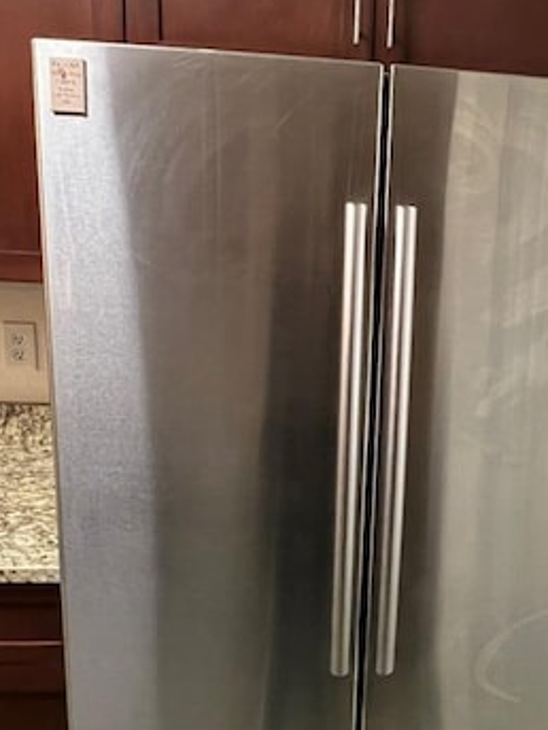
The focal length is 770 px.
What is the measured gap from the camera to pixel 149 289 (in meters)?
1.15

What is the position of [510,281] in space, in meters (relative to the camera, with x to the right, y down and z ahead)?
(0.35, -0.12, 1.10)

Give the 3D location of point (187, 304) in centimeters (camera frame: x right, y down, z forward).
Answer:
(-11, -9, 115)

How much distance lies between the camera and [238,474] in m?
1.21

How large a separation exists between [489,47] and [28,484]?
56.7 inches

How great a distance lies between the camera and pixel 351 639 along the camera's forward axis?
125cm

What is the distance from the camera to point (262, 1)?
1657mm

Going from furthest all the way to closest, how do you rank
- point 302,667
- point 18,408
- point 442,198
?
point 18,408 → point 302,667 → point 442,198

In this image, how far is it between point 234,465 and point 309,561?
194mm

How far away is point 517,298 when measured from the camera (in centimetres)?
111

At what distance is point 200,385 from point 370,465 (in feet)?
0.92

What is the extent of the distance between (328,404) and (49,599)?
30.4 inches

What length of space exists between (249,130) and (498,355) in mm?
481

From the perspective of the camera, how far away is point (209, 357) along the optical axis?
3.83 ft

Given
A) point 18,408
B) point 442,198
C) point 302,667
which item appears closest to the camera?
point 442,198

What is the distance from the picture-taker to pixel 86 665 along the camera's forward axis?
1.31 m

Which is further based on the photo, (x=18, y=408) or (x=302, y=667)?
(x=18, y=408)

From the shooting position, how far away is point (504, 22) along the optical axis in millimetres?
1623

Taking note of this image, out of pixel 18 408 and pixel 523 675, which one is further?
pixel 18 408

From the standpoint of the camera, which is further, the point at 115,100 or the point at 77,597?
the point at 77,597

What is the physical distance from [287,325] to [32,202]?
91 cm

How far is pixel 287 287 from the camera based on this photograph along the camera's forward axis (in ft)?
3.72

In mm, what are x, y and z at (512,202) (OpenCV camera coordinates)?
(349, -237, 1075)
